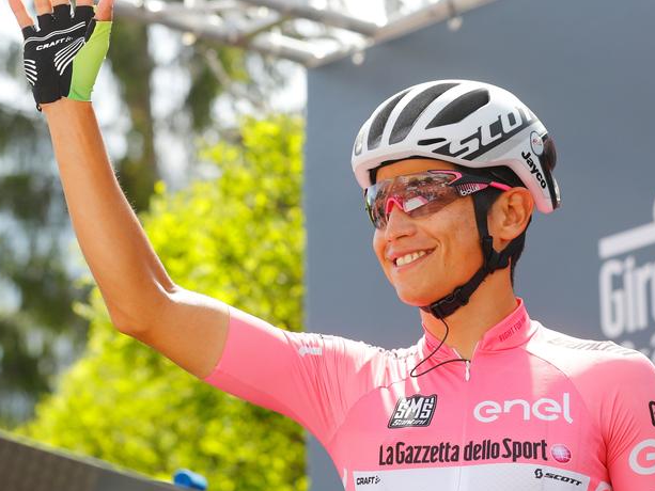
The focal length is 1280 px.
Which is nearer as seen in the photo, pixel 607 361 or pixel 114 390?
pixel 607 361

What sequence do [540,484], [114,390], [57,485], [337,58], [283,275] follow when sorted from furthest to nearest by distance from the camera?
[114,390]
[283,275]
[337,58]
[57,485]
[540,484]

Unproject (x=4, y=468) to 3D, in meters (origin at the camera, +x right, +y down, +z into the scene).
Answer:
(-1.08, 0.74, 4.27)

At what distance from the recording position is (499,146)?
2606 mm

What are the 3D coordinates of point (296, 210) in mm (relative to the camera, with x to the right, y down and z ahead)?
(-302, -338, 12421)

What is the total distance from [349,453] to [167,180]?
1888 cm

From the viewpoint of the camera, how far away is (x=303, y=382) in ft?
8.52

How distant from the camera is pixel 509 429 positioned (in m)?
2.42

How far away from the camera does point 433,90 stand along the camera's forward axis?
2.71 meters

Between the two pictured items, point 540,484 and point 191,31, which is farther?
point 191,31

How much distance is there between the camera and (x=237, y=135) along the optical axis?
19044 mm

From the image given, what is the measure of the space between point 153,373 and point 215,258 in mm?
1569

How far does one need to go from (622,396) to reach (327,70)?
474cm

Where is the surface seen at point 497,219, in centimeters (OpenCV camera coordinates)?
(35, -5, 263)

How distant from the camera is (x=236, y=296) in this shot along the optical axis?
472 inches

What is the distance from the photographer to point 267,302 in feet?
39.6

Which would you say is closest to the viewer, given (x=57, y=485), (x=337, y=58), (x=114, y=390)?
(x=57, y=485)

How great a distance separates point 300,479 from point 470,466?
399 inches

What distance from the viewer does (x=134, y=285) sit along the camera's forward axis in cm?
237

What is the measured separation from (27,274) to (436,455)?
2044cm

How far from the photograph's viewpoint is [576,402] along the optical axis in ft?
7.89

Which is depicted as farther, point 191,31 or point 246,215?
point 246,215

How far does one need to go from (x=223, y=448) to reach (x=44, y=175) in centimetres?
1139
